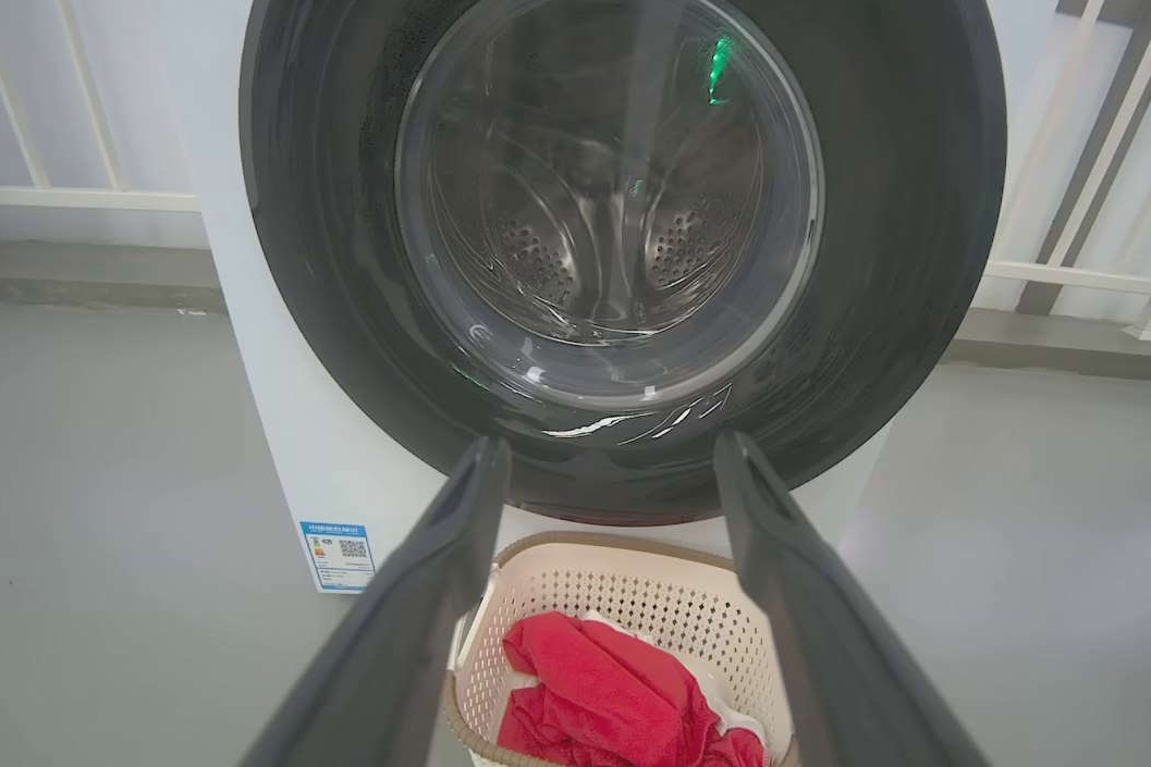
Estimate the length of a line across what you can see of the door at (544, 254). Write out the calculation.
Physical size: about 47.6 cm
Edge pixels: (264, 254), (988, 254)
Size in the image = 988 - 264 = 724 px
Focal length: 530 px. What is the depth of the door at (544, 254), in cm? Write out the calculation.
Depth = focal length * physical size / size in the image = 530 * 47.6 / 724 = 34.8 cm
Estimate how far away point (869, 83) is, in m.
0.319
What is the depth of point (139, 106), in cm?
96.1
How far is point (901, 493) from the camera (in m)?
0.865
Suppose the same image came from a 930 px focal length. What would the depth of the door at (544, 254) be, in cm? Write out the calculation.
Depth = focal length * physical size / size in the image = 930 * 47.6 / 724 = 61.1 cm
